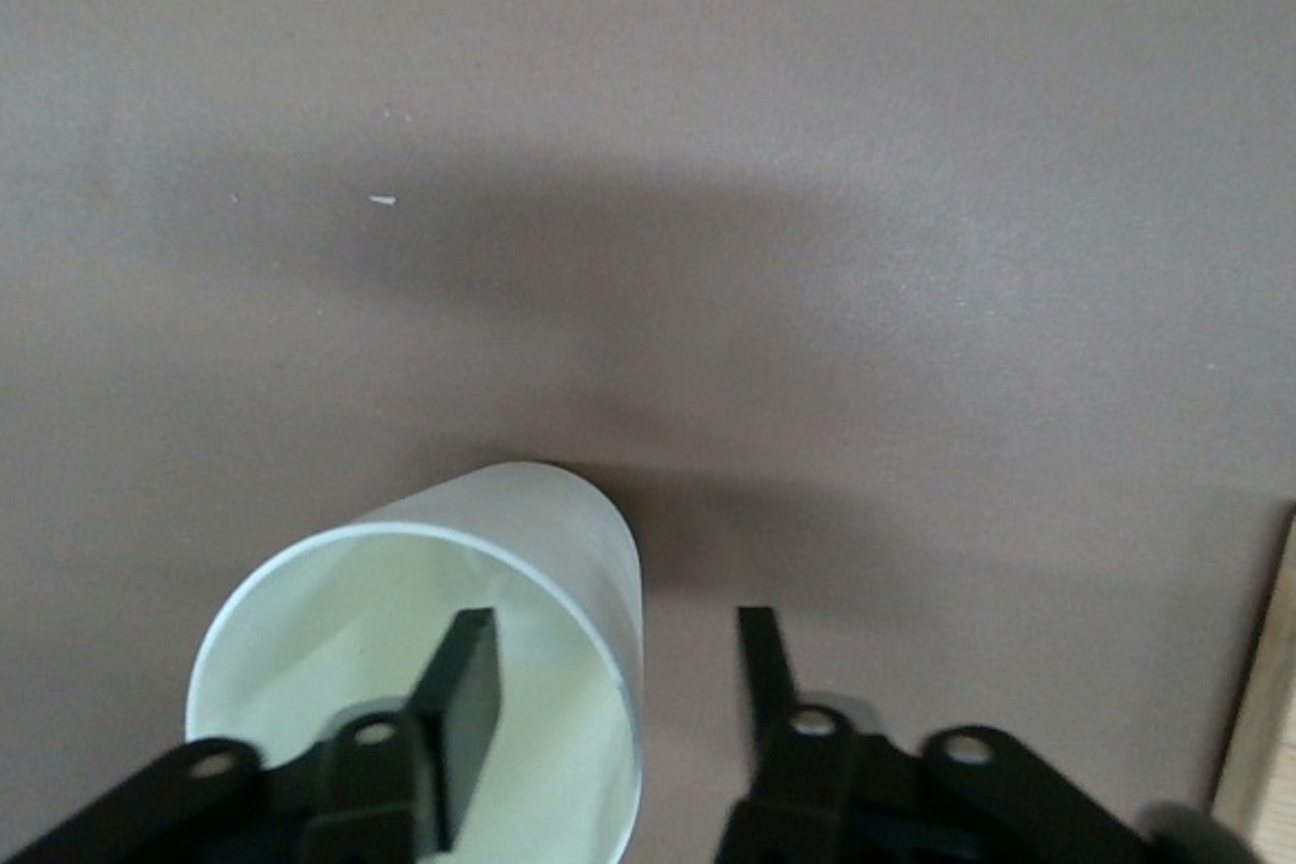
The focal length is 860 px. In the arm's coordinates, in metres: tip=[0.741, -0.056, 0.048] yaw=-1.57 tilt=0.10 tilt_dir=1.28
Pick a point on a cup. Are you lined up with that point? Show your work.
Cup: pixel (538, 555)
Going straight down, the gripper lands at: (631, 598)
Gap right in the picture ≈ -0.009 m
Gap up in the picture ≈ 0.026 m
Picture right, in the arm's axes = (cos(yaw), sin(yaw)) = (cos(-1.57), sin(-1.57)) = (0.001, -1.000)
Picture up, in the arm's axes = (-sin(yaw), cos(yaw)) = (1.000, 0.001)
Move = gap right · picture right + gap up · picture up = -0.009 · (0.001, -1.000) + 0.026 · (1.000, 0.001) = (0.026, 0.009) m
Goal = tip + move = (0.741, -0.056) + (0.026, 0.009) = (0.767, -0.047) m
Length of the move = √(0.026² + 0.009²) = 0.028 m
Lined up (within 0.02 m)? 0.028 ≥ 0.02, so no
